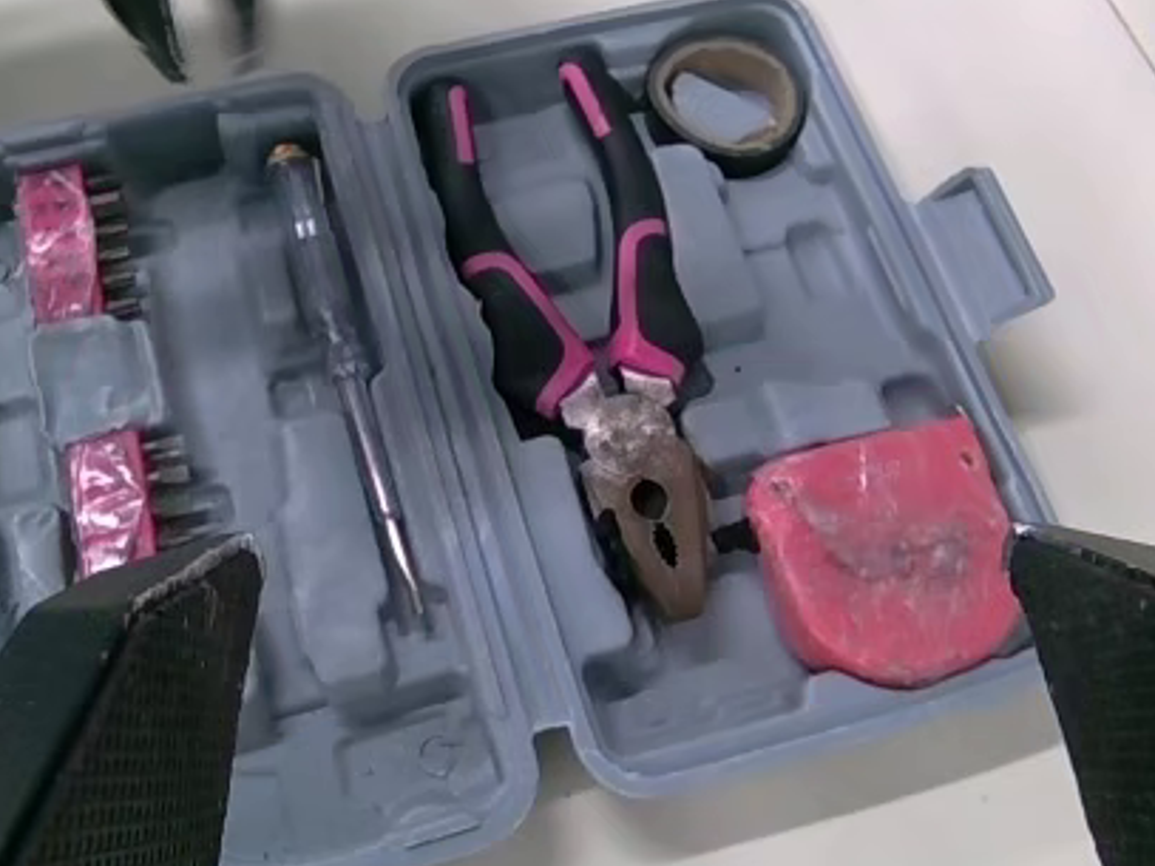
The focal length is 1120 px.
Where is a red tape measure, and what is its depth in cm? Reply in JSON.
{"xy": [878, 546], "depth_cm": 24.4}
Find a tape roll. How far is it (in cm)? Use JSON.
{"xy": [727, 95], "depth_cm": 30.5}
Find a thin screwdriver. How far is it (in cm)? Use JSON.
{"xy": [353, 404], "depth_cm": 26.0}
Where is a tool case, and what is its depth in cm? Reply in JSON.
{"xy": [455, 765], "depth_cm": 22.9}
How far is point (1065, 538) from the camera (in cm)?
9.6
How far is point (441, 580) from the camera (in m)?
0.243
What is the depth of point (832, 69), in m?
0.297
